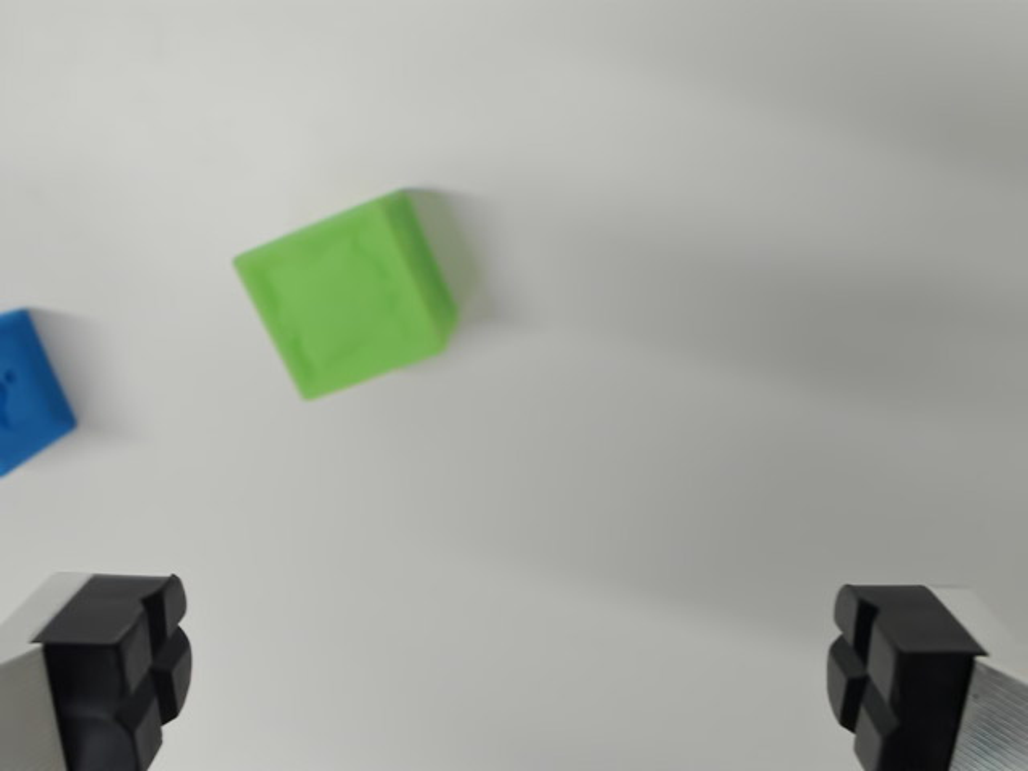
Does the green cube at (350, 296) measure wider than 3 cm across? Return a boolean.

true

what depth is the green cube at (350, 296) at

27.8 cm

